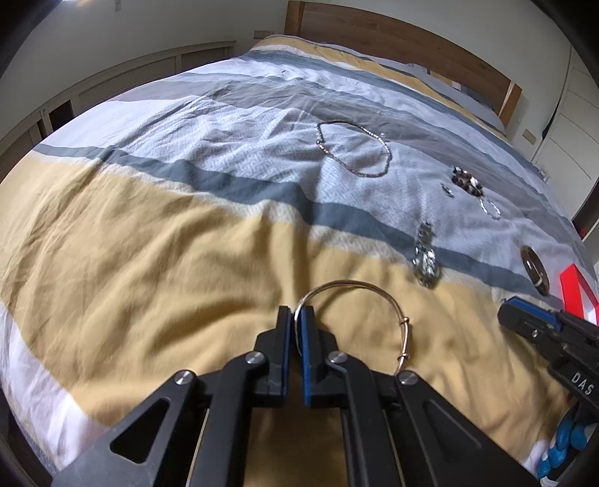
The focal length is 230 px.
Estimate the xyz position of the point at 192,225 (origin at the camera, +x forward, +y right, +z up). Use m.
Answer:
(0.141, -0.069, 0.018)

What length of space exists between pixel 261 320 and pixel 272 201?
0.272 feet

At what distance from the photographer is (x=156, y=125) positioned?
220 mm

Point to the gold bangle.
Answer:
(359, 296)

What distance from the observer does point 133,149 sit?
183 millimetres

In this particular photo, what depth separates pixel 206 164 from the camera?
0.579 feet

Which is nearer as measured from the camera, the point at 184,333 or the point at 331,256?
the point at 184,333

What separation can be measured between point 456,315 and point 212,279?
0.163 meters

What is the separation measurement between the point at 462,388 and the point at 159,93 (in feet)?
1.996

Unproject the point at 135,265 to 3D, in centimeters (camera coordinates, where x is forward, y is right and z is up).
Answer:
(12.0, -10.2, -0.8)

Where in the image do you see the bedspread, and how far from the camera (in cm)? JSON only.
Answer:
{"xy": [149, 262], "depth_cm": 12.2}

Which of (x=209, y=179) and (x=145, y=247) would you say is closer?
(x=145, y=247)

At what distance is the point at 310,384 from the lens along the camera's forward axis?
0.069m

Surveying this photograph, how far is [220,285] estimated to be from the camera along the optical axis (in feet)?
0.403

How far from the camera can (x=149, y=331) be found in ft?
0.332

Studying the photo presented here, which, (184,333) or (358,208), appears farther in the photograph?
(358,208)

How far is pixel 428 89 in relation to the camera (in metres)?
0.865

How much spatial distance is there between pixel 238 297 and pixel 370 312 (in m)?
0.075

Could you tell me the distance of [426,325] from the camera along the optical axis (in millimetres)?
122
